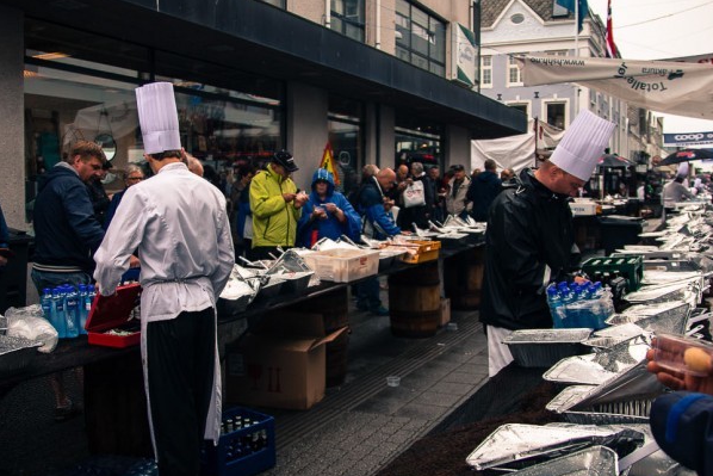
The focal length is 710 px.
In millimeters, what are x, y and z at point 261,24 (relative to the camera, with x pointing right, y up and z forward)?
(-1092, 2457, 8161)

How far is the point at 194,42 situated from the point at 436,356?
4.62m

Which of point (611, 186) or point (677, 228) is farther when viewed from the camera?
point (611, 186)

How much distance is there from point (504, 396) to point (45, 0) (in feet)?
18.9

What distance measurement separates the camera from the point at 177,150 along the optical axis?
155 inches

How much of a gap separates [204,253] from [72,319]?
95cm

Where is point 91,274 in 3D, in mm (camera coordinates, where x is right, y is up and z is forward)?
(-2021, -282, 5379)

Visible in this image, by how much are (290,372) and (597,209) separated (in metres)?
12.1

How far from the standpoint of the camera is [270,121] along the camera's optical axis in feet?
37.4

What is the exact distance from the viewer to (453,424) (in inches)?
111

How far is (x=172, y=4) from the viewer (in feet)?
22.5

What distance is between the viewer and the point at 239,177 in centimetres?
1076

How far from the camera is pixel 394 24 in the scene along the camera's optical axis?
15.5 metres

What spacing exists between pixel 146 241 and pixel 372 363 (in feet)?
13.7

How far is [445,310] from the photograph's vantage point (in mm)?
9083

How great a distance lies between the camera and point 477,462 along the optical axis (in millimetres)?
2065

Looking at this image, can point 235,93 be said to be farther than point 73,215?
Yes

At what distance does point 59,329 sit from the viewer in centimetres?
402

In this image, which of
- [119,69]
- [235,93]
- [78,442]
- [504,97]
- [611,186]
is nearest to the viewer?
[78,442]

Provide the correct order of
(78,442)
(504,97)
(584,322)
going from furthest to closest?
(504,97) > (78,442) > (584,322)

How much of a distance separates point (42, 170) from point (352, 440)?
461 centimetres

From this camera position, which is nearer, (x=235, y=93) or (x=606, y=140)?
(x=606, y=140)

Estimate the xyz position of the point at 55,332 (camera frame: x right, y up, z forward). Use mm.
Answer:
(-1604, -502, 3760)
